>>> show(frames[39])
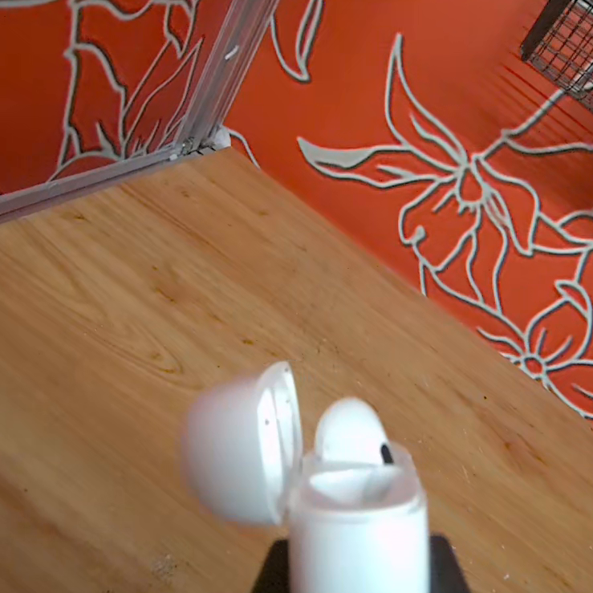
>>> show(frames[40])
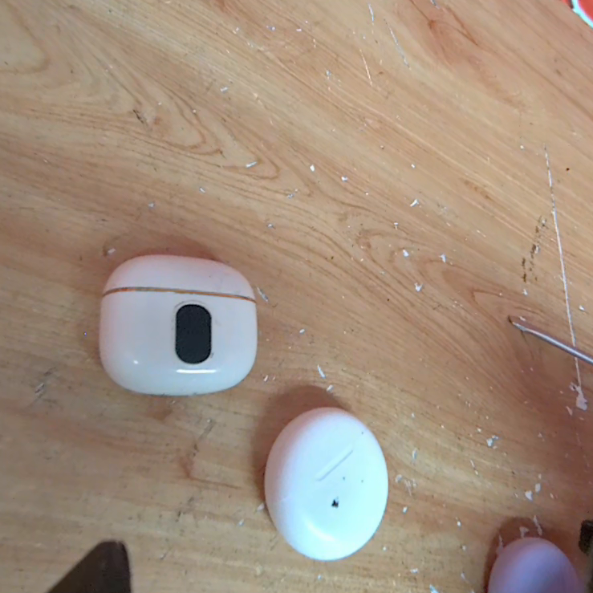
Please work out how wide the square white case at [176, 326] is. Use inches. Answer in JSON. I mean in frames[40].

{"value_in": 2.1}

